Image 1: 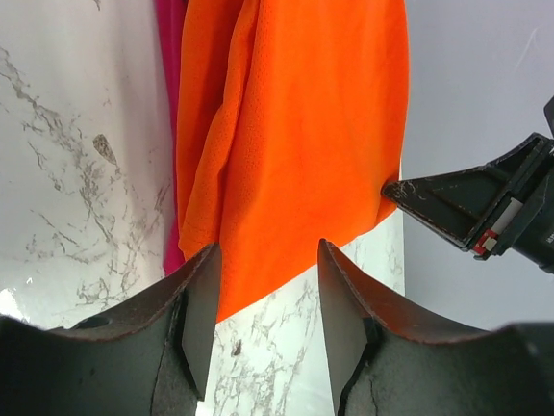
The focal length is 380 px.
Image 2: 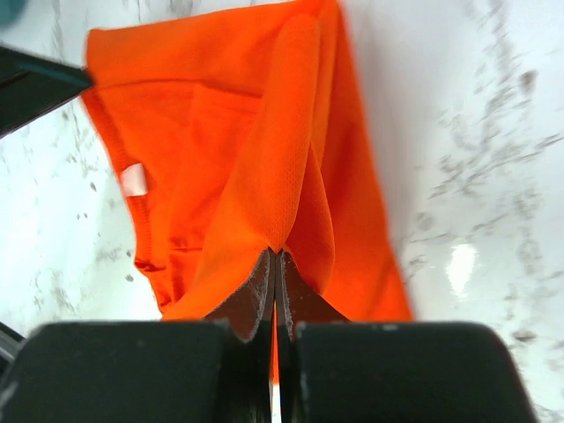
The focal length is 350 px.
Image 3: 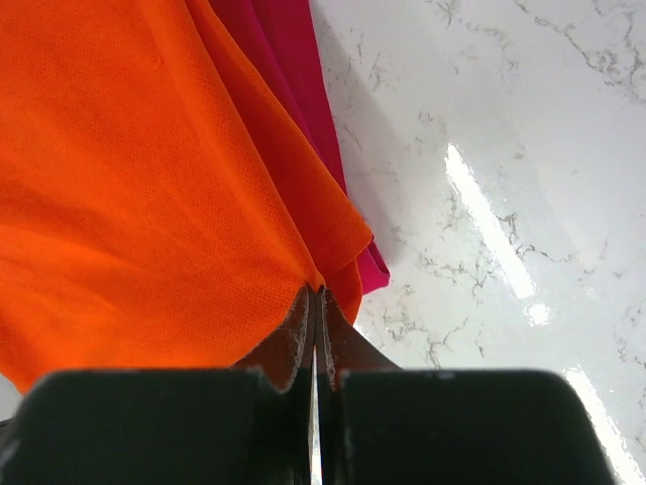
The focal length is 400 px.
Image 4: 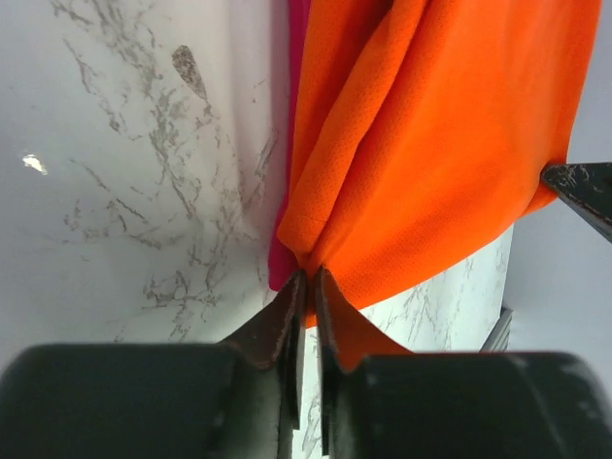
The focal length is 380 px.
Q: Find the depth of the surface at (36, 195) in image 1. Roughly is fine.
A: approx. 15 cm
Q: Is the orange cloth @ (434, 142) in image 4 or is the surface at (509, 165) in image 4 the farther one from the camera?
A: the surface at (509, 165) in image 4
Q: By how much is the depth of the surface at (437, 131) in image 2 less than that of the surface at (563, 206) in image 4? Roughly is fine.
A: 25 cm
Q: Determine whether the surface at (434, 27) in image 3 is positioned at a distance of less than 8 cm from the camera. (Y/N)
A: N
